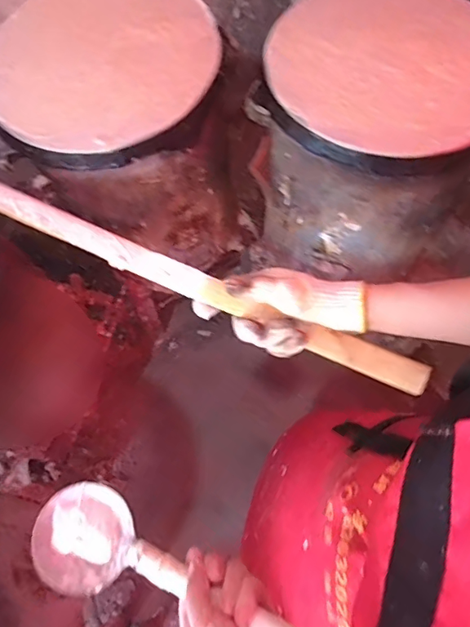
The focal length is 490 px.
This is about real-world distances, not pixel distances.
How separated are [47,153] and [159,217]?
24.2 cm

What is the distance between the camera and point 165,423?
142.8 centimetres

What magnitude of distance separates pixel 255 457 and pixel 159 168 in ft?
3.020

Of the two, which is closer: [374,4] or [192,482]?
[374,4]

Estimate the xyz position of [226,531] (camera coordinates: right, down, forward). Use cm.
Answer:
(-2.4, 59.6, 133.3)

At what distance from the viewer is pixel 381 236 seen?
0.875 m

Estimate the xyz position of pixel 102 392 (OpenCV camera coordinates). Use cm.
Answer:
(-39.4, 23.4, 144.2)

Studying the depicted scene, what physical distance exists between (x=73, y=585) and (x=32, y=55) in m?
0.744

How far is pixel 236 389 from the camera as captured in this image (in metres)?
1.449

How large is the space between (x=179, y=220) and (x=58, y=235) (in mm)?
435

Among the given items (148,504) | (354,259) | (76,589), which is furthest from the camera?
(148,504)

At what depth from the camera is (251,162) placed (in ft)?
5.412

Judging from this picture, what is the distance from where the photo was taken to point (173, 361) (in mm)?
1460

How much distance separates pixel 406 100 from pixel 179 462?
1.086 m

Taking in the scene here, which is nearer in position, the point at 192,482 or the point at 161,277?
the point at 161,277

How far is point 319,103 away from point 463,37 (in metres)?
0.259

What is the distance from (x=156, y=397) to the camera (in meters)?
1.447

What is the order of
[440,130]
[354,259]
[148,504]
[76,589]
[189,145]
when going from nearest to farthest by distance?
[76,589], [440,130], [189,145], [354,259], [148,504]

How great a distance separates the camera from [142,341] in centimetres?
147.6

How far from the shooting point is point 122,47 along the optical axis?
2.532 feet

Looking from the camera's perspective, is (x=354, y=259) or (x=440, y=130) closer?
(x=440, y=130)

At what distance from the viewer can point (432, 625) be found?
0.258 meters

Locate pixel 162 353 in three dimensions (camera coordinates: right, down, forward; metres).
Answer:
(-0.217, 0.119, 1.460)
